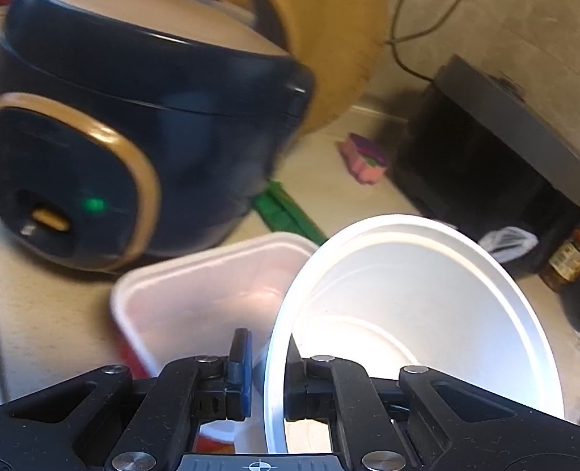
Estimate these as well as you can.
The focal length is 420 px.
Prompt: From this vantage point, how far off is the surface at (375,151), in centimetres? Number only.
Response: 65.4

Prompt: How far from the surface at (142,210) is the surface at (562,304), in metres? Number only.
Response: 0.740

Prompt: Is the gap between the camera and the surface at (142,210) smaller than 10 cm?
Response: Nope.

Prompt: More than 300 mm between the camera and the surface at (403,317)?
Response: Nope.

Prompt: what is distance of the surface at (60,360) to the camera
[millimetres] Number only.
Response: 225

